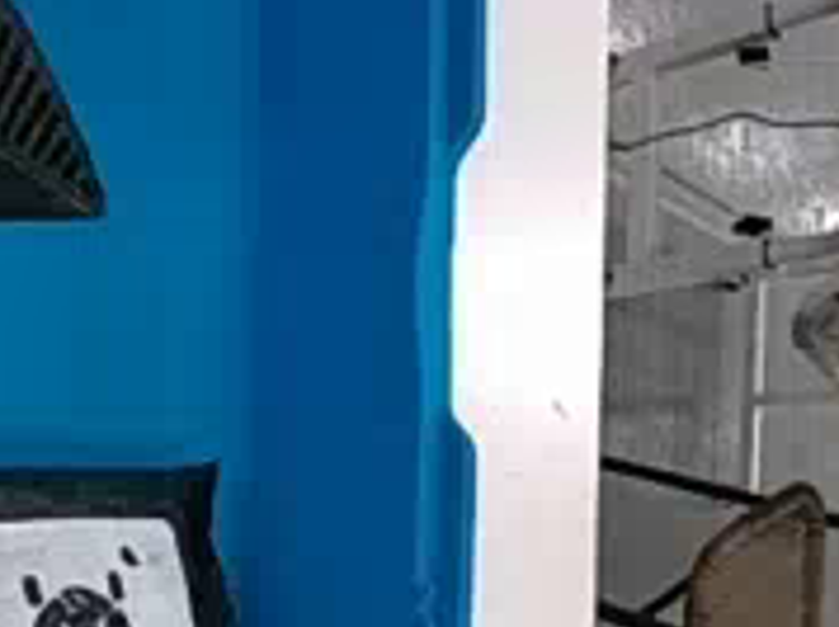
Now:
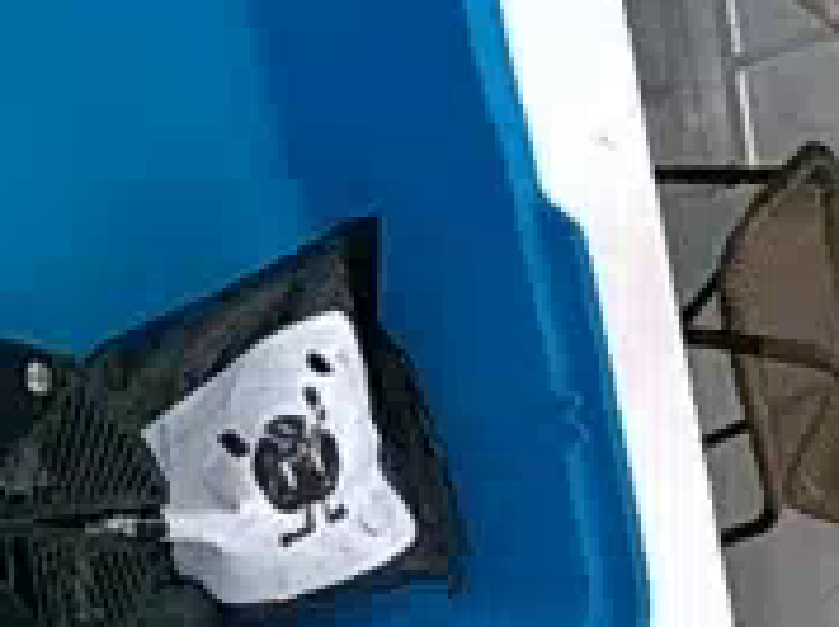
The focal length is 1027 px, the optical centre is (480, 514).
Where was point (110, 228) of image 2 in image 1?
[67, 344]
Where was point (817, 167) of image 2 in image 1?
[803, 504]
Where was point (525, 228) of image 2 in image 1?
[422, 435]
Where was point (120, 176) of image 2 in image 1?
[91, 306]
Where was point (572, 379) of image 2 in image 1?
[433, 575]
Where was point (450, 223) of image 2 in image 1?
[362, 417]
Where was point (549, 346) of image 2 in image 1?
[417, 540]
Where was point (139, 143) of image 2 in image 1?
[118, 285]
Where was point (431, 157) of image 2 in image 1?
[360, 359]
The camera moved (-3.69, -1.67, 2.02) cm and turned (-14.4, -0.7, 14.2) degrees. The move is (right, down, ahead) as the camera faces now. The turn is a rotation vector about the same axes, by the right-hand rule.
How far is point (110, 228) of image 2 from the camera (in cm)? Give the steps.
In image 1: (67, 344)
Lens distortion: small
With the camera's turn undone = (67, 344) rotated by (14.4, 0.7, -14.2) degrees = (-8, 182)
Parallax in x = -8 - 110 = -118 px
Pixels from centre = -8 - 480 = -488 px
Depth = (focal length * move right - pixels from centre * move ahead) / parallax = (1027 * (-3.69) - (-488) * 2.02) / (-118) = (-3789.63 - (-985.76)) / (-118) = -2803.87 / (-118) = 23.8 cm
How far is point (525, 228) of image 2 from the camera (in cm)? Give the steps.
In image 1: (422, 435)
Lens distortion: small
With the camera's turn undone = (422, 435) rotated by (14.4, 0.7, -14.2) degrees = (380, 184)
Parallax in x = 380 - 525 = -145 px
Pixels from centre = 380 - 480 = -100 px
Depth = (focal length * move right - pixels from centre * move ahead) / parallax = (1027 * (-3.69) - (-100) * 2.02) / (-145) = (-3789.63 - (-202)) / (-145) = -3587.63 / (-145) = 24.7 cm
